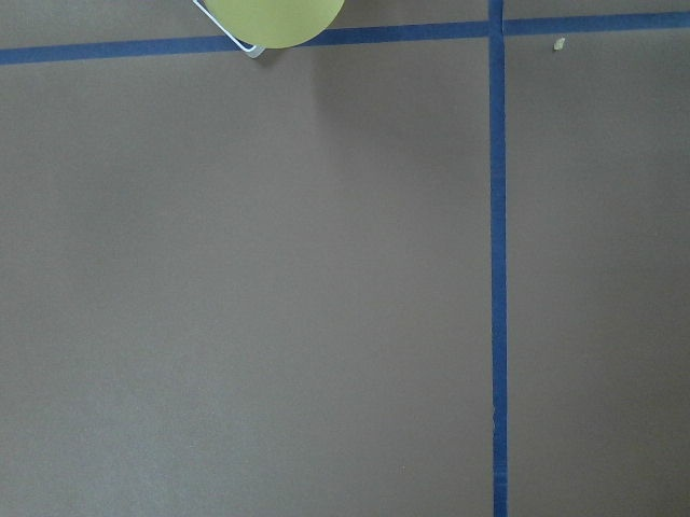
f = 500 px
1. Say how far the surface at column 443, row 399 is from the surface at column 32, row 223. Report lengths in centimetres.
31.1 centimeters
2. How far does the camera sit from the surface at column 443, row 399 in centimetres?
35.0 centimeters
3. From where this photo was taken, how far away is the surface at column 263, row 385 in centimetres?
35.4 centimeters
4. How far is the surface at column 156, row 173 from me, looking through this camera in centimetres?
34.0 centimeters
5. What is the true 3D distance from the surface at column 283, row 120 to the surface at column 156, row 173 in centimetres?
9.3 centimeters
